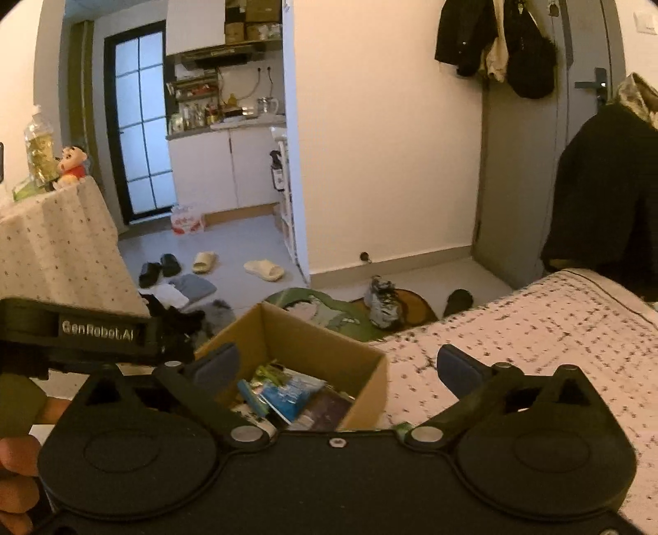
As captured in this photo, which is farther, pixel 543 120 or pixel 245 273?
pixel 245 273

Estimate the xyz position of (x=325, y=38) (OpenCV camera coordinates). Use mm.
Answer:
(-50, -884, 927)

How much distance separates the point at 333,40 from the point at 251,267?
44.00 inches

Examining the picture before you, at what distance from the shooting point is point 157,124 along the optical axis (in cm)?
219.9

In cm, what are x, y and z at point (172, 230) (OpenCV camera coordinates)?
(-131.6, -31.7, 218.6)

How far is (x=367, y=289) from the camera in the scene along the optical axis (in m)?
1.226

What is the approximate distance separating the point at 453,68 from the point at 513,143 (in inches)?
17.24

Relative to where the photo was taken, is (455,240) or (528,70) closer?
(528,70)

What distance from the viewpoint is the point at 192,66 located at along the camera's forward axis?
6.442 feet

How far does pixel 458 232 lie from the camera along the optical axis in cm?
150.6

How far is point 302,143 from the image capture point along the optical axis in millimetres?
1107

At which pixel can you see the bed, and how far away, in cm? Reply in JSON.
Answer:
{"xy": [535, 325], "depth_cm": 37.8}

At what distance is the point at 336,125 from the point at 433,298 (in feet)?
2.673

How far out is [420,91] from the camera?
112.6 cm

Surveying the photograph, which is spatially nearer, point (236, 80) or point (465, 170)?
point (465, 170)

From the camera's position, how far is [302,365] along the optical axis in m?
0.324

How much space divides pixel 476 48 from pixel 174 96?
2394 mm

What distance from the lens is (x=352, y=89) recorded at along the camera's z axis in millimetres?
1057
